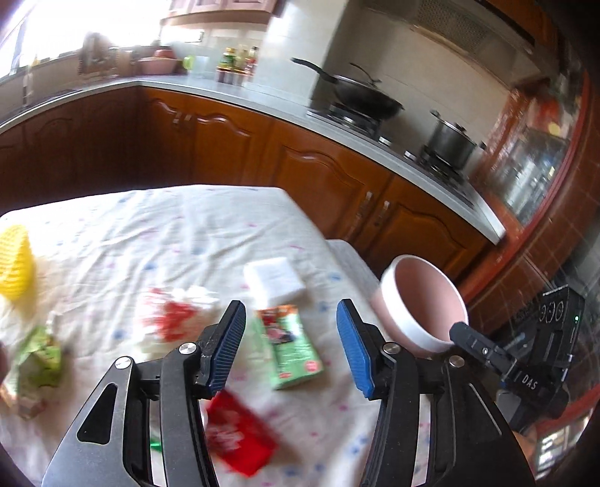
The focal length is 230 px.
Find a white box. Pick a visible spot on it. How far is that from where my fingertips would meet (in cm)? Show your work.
Where the fingertips would meet: at (288, 306), depth ≈ 13.1 cm
White box: at (274, 281), depth ≈ 28.3 cm
Ahead = object depth - fingertip depth = 28.3 - 13.1 = 15.2 cm
Right of the fingertips ≈ -1.7 cm
Down from the fingertips ≈ 0.9 cm
Straight-line distance = √(ahead² + right² + down²) = √(15.2² + (-1.7)² + 0.9²) = 15.3 cm
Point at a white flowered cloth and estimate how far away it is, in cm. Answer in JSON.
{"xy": [150, 232], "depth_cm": 29.7}
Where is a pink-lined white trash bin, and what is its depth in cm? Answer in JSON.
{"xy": [424, 300], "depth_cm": 44.8}
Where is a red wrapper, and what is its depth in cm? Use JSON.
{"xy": [240, 435], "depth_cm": 12.7}
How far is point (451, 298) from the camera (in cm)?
38.8
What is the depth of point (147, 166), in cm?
113.7
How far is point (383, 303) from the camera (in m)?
0.347
